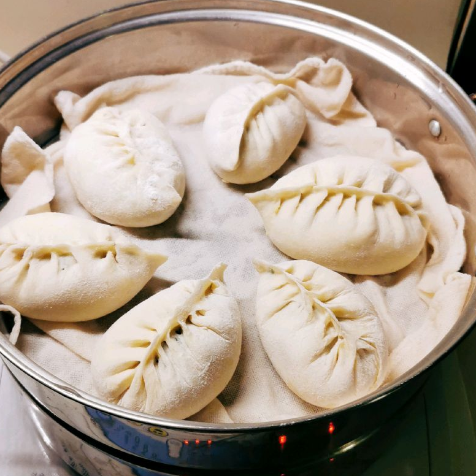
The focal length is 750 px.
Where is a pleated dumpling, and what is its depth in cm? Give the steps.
Pixel: (344, 214)
Endpoints: (247, 196), (426, 229)
Size in pixels = √((426 − 247)² + (229 − 196)²) = 182 px
Actual size ≈ 8.6 cm
Distance = focal length × actual size ÷ size in pixels = 750 × 8.6 ÷ 182 = 35.4 cm
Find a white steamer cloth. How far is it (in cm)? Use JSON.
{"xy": [235, 228], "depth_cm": 38.0}
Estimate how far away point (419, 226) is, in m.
0.353
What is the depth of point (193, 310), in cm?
31.8
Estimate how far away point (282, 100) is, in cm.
39.1
